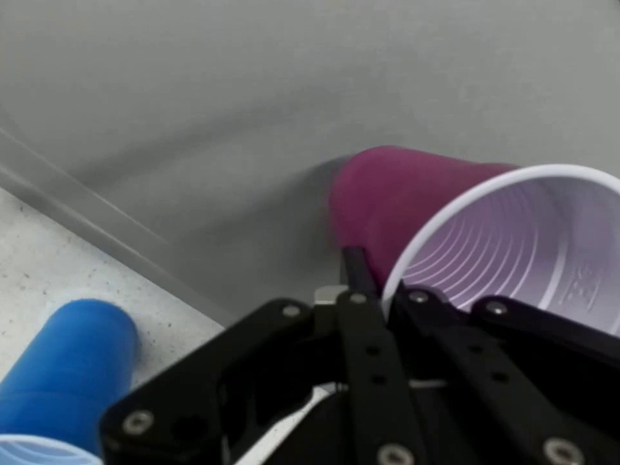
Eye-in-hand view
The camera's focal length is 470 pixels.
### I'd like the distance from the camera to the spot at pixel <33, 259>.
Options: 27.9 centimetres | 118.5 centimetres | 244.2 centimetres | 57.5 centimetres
27.9 centimetres

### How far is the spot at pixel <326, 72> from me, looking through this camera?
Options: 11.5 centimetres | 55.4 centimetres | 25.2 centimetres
25.2 centimetres

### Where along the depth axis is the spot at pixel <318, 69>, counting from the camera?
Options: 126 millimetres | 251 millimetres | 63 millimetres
251 millimetres

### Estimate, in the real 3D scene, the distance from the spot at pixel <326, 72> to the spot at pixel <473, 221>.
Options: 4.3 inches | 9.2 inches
4.3 inches

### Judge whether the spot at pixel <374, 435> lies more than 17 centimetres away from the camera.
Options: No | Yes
No

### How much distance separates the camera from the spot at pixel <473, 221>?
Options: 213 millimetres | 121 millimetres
213 millimetres

